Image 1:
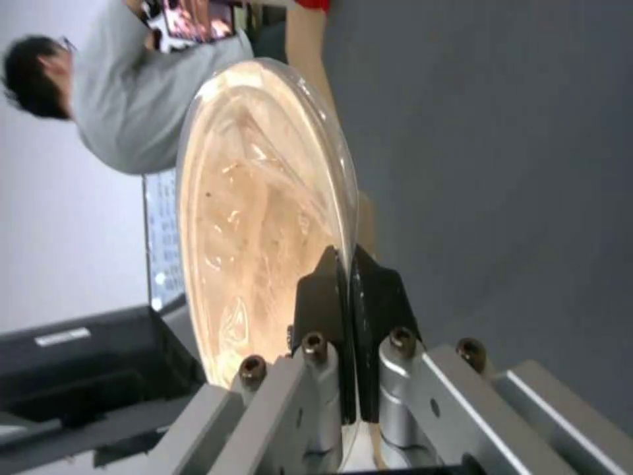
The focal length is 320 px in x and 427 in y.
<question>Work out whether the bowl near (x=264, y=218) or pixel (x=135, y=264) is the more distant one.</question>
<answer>pixel (x=135, y=264)</answer>
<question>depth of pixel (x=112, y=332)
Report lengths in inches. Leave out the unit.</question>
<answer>23.9</answer>
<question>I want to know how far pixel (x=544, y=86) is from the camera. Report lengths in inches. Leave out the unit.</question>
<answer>8.5</answer>
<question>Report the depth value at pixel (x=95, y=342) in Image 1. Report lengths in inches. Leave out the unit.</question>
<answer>23.9</answer>
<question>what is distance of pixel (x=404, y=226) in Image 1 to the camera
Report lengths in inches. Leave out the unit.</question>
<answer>16.7</answer>
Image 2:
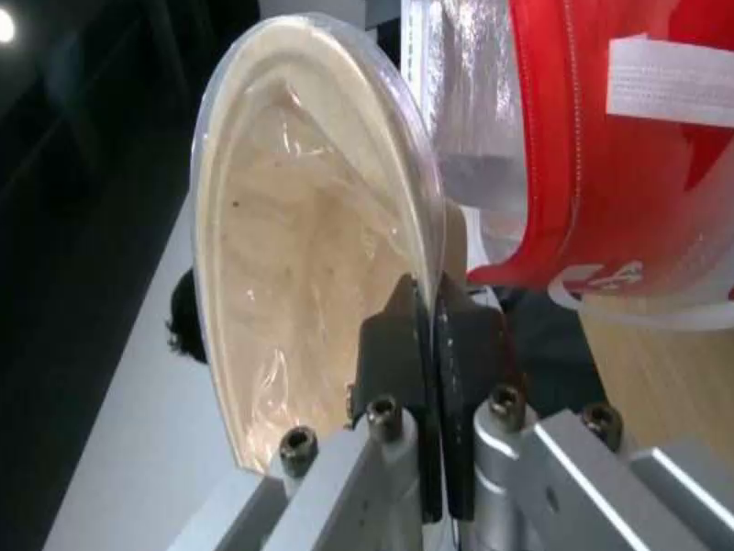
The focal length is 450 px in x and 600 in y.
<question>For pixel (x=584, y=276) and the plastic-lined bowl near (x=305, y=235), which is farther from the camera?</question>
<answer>pixel (x=584, y=276)</answer>
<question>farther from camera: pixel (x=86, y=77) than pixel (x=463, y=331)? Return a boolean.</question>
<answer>true</answer>
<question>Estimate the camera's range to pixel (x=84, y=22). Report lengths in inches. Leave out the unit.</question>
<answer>144.6</answer>
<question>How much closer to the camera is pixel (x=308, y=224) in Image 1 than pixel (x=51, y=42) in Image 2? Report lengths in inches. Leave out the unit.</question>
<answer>128.0</answer>
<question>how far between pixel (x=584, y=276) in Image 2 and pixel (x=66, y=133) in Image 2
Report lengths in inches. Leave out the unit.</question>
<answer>164.3</answer>
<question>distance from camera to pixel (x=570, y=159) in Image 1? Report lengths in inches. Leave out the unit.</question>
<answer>8.1</answer>
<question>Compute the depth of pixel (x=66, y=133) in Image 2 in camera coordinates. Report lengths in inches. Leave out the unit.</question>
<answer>138.4</answer>
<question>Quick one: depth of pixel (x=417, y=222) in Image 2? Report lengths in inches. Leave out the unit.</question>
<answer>5.2</answer>
